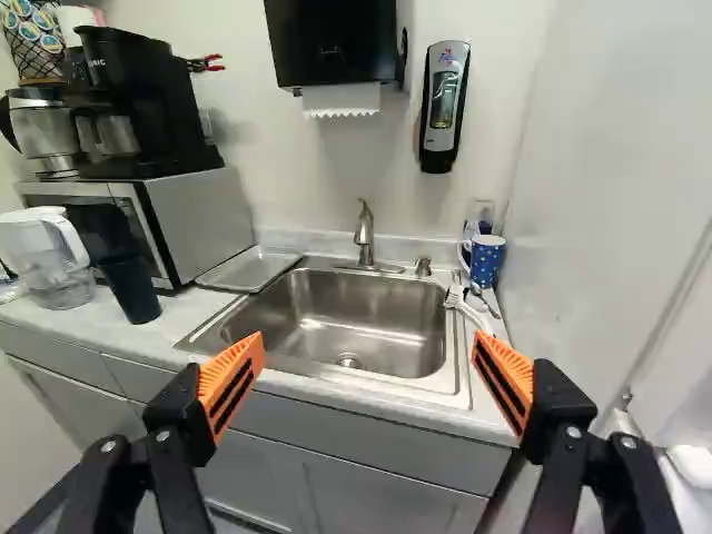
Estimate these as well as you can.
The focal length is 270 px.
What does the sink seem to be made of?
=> The sink looks like it's made of stainless steel.
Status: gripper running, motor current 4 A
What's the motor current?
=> 4 A
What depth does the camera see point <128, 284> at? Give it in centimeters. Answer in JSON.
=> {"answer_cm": 56.8}
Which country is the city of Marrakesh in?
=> Marrakesh is in Morocco.
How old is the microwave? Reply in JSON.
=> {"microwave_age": null, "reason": "can't tell from the photo"}
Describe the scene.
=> This is a small kitchen counter with a metal sink and grey cabinets below. On the left are a microwave with coffee-making equipment on top, a clear pitcher and a dark tumbler. A paper towel dispenser and a soap dispenser hang on the wall, and two orange-tipped gripper fingers reach in from the bottom.
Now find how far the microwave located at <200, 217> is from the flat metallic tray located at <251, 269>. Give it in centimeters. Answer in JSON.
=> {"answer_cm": 20.9}
